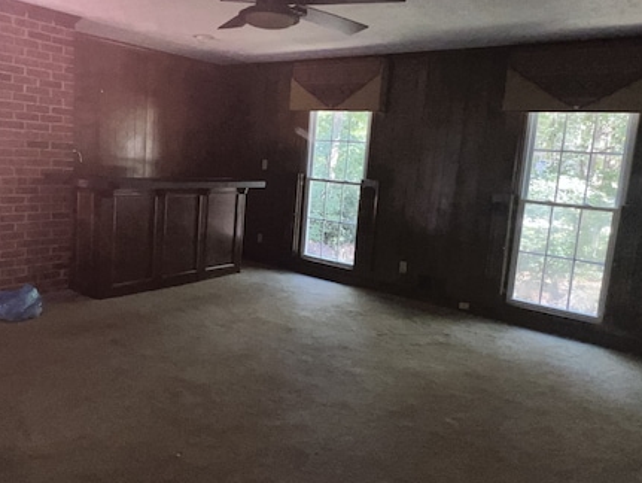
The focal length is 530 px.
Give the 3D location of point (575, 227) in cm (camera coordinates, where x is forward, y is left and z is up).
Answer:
(466, -213, 12)

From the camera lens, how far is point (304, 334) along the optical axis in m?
4.14

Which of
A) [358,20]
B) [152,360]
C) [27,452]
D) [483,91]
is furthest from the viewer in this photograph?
[483,91]

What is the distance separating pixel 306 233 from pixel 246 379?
324cm

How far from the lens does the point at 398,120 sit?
549cm

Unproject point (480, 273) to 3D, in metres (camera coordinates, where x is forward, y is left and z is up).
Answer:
(5.10, -1.47, -0.30)

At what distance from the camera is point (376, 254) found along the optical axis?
18.8ft

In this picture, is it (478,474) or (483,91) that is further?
(483,91)

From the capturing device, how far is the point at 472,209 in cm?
510

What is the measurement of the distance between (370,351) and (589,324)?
6.55 ft

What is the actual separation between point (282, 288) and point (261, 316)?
102cm

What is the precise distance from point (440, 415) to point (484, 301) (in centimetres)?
228

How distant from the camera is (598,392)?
3558mm

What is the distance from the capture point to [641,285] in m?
4.40

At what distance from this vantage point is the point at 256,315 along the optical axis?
451 cm

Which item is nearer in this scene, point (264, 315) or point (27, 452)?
point (27, 452)

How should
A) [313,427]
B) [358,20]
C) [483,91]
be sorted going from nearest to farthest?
[313,427] → [358,20] → [483,91]

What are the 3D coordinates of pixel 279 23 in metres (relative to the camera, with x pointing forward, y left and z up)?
(2.85, 0.23, 1.18)

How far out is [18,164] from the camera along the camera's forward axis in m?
4.25

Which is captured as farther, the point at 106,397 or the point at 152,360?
the point at 152,360

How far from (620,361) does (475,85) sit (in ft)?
8.55

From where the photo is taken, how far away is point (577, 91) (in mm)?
4399

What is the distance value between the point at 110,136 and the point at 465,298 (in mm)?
3911
